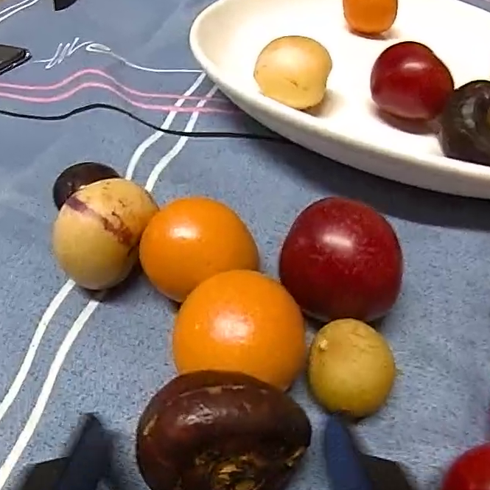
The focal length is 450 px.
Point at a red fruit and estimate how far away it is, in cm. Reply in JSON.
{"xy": [340, 253], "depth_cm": 12.4}
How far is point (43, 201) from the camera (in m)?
0.196
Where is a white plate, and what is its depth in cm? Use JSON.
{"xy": [458, 29], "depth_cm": 25.7}
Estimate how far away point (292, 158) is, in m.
0.196
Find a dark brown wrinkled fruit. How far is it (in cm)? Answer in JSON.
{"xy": [221, 438], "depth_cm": 9.4}
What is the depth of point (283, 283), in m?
0.138
